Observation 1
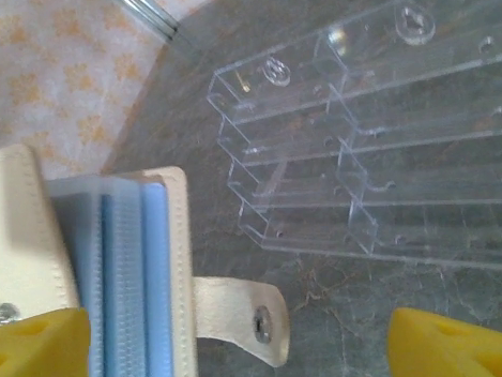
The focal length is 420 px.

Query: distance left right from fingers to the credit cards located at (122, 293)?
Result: 0.038m left
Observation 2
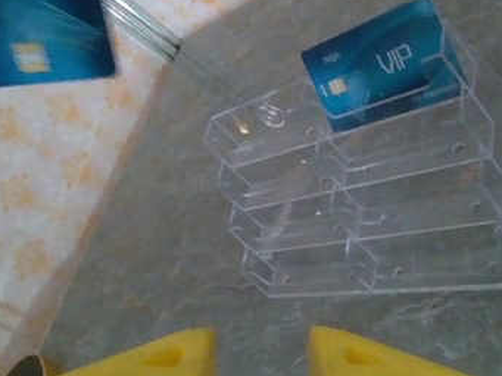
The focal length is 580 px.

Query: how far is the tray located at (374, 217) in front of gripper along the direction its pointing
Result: 0.252m
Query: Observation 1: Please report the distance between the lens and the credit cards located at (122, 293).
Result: 0.136m
